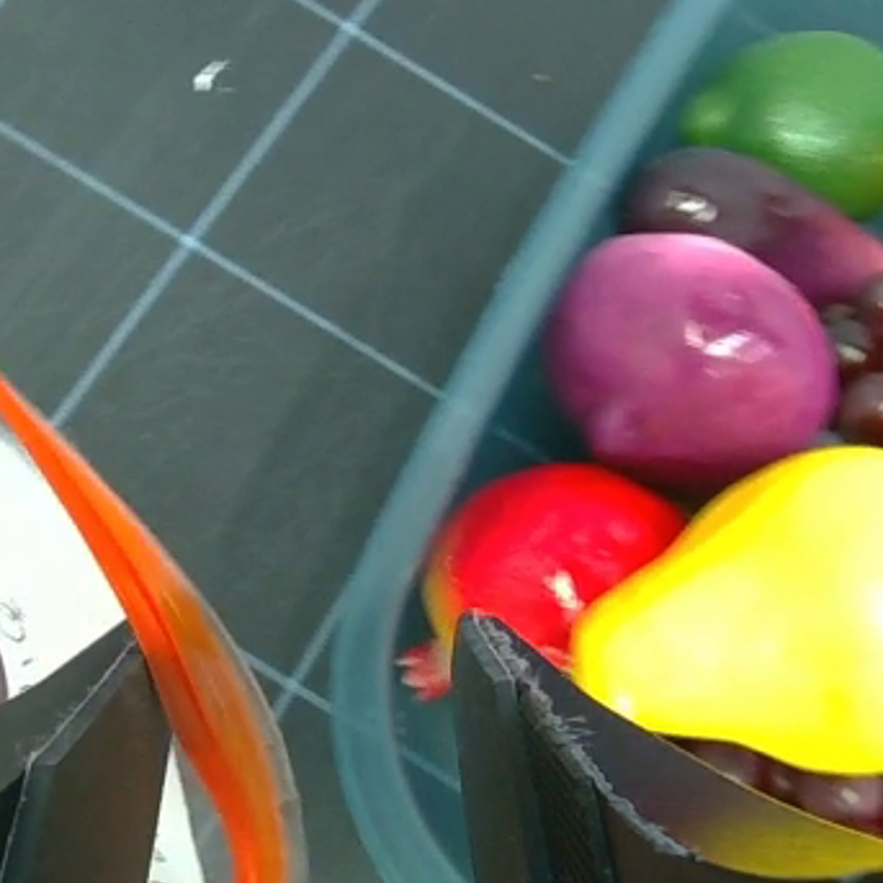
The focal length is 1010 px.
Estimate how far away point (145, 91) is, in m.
0.344
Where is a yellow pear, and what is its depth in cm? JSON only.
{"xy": [825, 626], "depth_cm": 19.5}
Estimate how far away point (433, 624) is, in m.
0.275
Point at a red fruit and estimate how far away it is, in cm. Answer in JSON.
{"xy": [549, 536], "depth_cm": 25.2}
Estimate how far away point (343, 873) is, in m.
0.291
